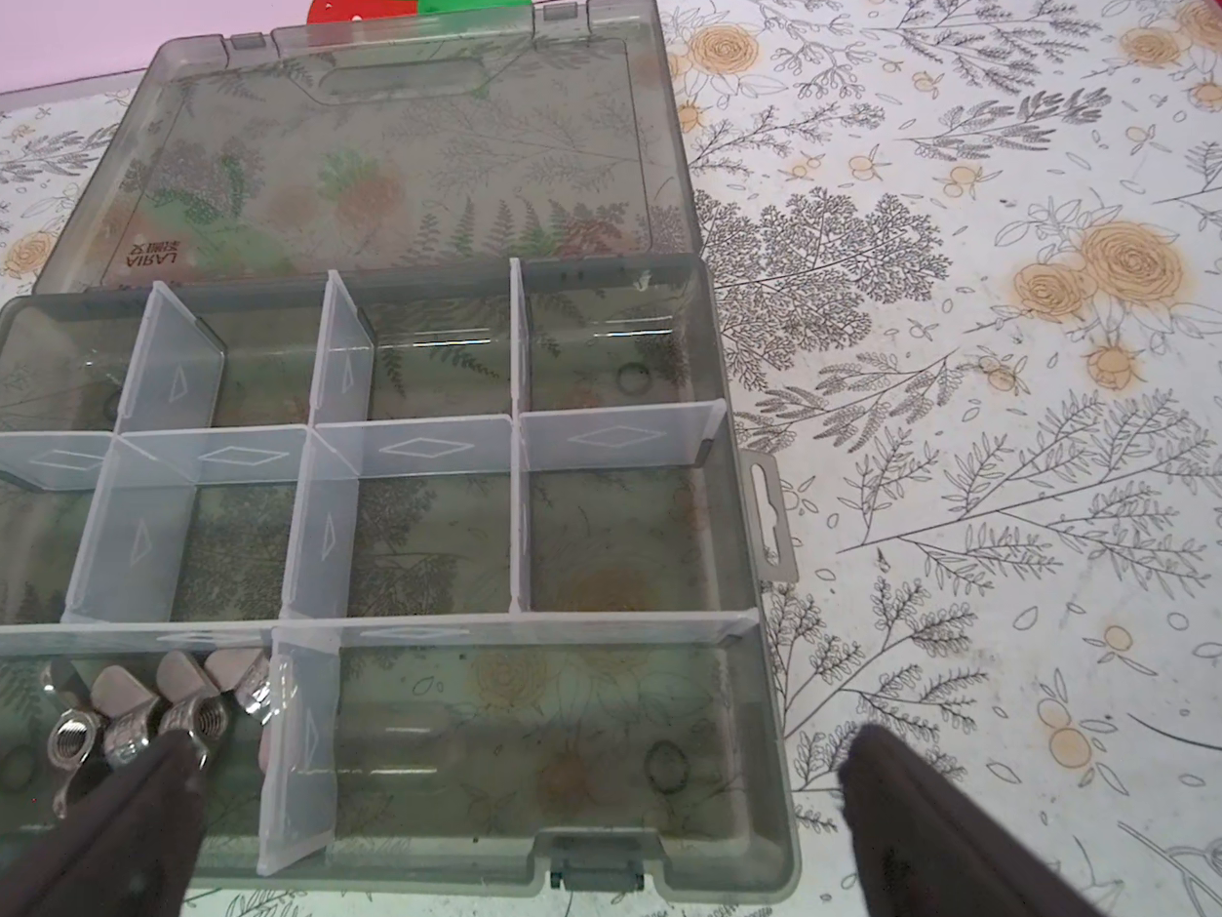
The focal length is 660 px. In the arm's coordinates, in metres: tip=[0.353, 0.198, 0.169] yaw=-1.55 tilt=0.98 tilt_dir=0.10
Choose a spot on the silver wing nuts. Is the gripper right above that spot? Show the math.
Silver wing nuts: pixel (130, 726)
Going straight down, the gripper lands at: (569, 779)
Gap right in the image ≈ -0.153 m
Gap up in the image ≈ 0.016 m
Image right, in the arm's axes = (cos(yaw), sin(yaw)) = (cos(-1.55), sin(-1.55)) = (0.021, -1.000)
Image up, in the arm's axes = (-sin(yaw), cos(yaw)) = (1.000, 0.021)
Move = gap right · image right + gap up · image up = -0.153 · (0.021, -1.000) + 0.016 · (1.000, 0.021) = (0.013, 0.153) m
New position = tip + move = (0.353, 0.198) + (0.013, 0.153) = (0.366, 0.351) m
Length of the move = √(0.013² + 0.153²) = 0.154 m
Lined up (within 0.02 m)? 0.154 ≥ 0.02, so no
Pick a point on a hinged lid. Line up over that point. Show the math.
Hinged lid: pixel (411, 129)
Going straight down, the gripper lands at: (569, 779)
Gap right in the image ≈ -0.078 m
Gap up in the image ≈ 0.303 m
Image right, in the arm's axes = (cos(yaw), sin(yaw)) = (cos(-1.55), sin(-1.55)) = (0.021, -1.000)
Image up, in the arm's axes = (-sin(yaw), cos(yaw)) = (1.000, 0.021)
Move = gap right · image right + gap up · image up = -0.078 · (0.021, -1.000) + 0.303 · (1.000, 0.021) = (0.301, 0.084) m
New position = tip + move = (0.353, 0.198) + (0.301, 0.084) = (0.654, 0.282) m
Length of the move = √(0.301² + 0.084²) = 0.313 m
Lined up already (within 0.02 m)? 0.313 ≥ 0.02, so no
